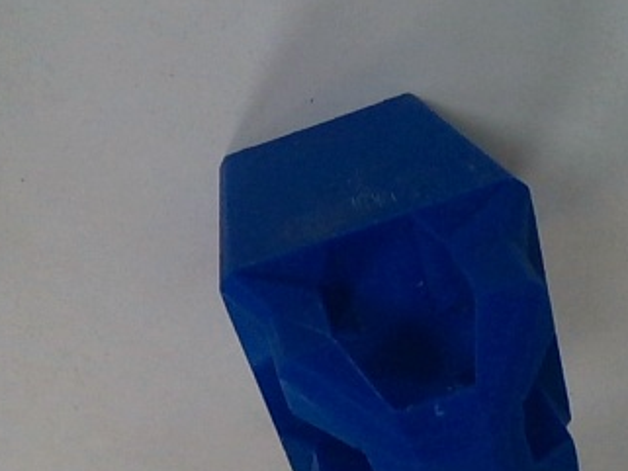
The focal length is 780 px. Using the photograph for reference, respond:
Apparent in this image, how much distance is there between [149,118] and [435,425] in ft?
0.334

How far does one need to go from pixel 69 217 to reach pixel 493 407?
112mm

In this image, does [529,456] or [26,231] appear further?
[26,231]

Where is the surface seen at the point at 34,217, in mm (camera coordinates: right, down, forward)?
(-62, -4, 172)

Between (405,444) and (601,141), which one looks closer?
(405,444)

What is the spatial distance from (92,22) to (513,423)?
0.116 meters

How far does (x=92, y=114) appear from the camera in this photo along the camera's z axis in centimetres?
16.6

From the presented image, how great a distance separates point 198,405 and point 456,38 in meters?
0.106

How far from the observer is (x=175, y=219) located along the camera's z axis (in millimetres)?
177

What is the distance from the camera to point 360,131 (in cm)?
15.6

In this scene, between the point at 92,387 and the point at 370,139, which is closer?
the point at 370,139

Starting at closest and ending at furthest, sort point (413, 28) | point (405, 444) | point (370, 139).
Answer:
point (405, 444)
point (370, 139)
point (413, 28)

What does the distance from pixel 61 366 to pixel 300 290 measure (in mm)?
99

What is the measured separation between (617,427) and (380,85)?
118mm

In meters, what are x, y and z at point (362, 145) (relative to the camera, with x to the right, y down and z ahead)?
(0.009, -0.016, 0.147)

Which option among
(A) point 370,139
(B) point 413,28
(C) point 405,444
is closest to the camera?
(C) point 405,444

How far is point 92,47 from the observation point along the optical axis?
162mm

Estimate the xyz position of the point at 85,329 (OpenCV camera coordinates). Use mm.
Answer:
(-55, 22, 183)

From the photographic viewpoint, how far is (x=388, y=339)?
11.0cm

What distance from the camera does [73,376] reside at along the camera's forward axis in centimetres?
18.6

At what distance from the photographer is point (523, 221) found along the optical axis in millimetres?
110

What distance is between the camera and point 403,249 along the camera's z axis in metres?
0.114

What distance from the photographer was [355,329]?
0.107 metres
